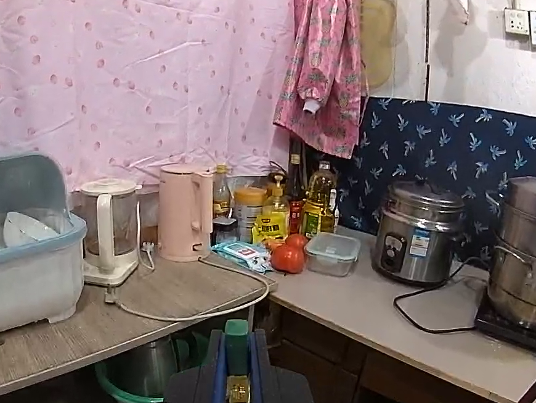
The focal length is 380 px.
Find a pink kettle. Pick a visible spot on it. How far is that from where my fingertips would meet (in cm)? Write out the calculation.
Where the fingertips would meet: pixel (236, 340), depth ≈ 13.1 cm
Pink kettle: pixel (186, 187), depth ≈ 95.2 cm
Ahead = object depth - fingertip depth = 95.2 - 13.1 = 82.1 cm
Right of the fingertips ≈ -12.8 cm
Down from the fingertips ≈ -17.3 cm
Distance = √(ahead² + right² + down²) = √(82.1² + (-12.8)² + (-17.3)²) = 84.9 cm
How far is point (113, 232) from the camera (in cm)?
84.9
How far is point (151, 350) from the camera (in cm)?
88.5
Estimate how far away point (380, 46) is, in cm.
122.7
